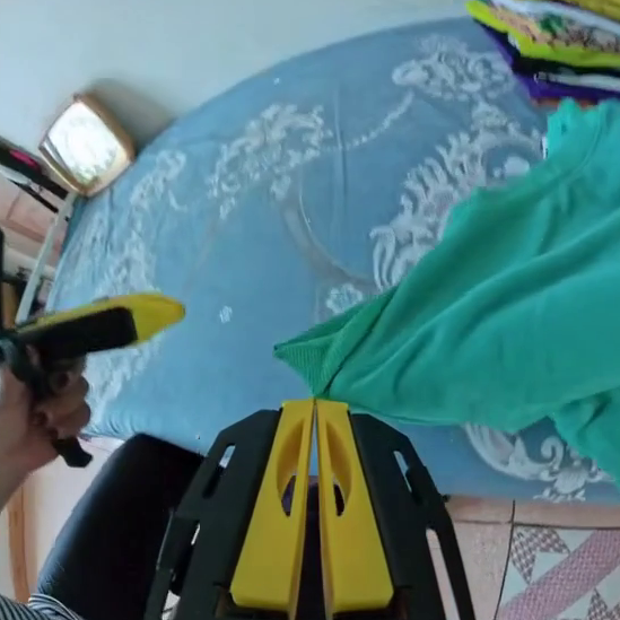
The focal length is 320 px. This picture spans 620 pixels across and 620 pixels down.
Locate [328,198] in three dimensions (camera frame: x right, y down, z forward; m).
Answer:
(0.030, -0.195, 0.553)

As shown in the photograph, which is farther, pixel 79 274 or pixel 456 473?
pixel 79 274

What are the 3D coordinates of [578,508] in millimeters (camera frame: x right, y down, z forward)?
(788, 491, 582)

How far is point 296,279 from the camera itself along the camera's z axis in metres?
0.500

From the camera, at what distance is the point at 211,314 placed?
22.38 inches

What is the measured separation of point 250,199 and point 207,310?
25.6cm

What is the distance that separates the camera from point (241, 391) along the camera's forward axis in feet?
1.495

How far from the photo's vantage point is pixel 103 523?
39.7 cm

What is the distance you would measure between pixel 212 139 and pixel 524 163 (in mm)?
841

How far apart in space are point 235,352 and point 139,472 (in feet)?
0.986

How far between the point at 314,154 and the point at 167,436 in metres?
0.616

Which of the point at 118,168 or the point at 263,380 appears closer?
the point at 263,380

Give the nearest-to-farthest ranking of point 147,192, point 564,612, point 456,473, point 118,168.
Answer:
point 456,473 < point 564,612 < point 147,192 < point 118,168

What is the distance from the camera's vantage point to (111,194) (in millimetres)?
1253

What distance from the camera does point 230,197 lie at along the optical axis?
0.713 m

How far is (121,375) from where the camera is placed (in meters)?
0.654

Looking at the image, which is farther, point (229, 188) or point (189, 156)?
point (189, 156)

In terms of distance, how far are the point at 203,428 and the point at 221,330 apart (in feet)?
0.550

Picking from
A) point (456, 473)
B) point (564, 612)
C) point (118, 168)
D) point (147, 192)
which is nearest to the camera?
point (456, 473)

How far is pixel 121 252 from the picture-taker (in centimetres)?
92.8

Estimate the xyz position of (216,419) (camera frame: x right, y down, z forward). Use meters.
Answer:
(-0.147, 0.162, 0.457)

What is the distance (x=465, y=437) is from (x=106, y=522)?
583 mm

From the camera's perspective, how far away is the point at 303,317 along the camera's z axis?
0.459m
